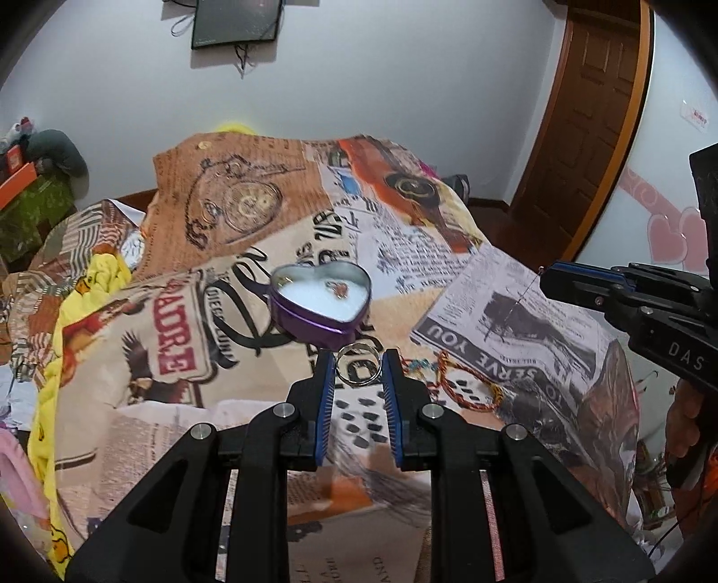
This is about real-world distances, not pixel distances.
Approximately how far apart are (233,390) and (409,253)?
0.896 feet

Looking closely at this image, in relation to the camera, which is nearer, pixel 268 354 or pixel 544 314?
pixel 268 354

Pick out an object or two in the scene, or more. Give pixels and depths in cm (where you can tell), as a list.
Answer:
- newspaper-print bedspread [493, 314]: 30.1 cm
- thin chain [520, 300]
- dark wall-mounted screen [236, 19]
- purple heart-shaped tin [321, 302]: 25.3 cm
- plain silver ring [357, 368]
- brown wooden door [592, 112]

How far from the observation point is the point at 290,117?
1.17 metres

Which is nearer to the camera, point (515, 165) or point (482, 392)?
point (482, 392)

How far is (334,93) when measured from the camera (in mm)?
1145

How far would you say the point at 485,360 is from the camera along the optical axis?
0.24 m

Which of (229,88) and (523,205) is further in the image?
(523,205)

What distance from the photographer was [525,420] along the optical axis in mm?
176

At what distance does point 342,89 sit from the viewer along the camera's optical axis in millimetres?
1140

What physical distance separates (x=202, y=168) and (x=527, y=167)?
218.5 centimetres

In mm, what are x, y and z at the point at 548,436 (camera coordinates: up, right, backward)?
(-117, 149, -156)

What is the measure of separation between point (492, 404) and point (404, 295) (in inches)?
6.17

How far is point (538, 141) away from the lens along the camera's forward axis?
1.55 metres

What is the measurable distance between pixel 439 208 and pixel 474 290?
0.42 meters

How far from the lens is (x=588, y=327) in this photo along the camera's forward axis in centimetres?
28.9

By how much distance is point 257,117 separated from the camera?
110.8 cm

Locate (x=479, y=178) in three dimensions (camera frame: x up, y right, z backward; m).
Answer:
(0.840, 0.909, -1.853)
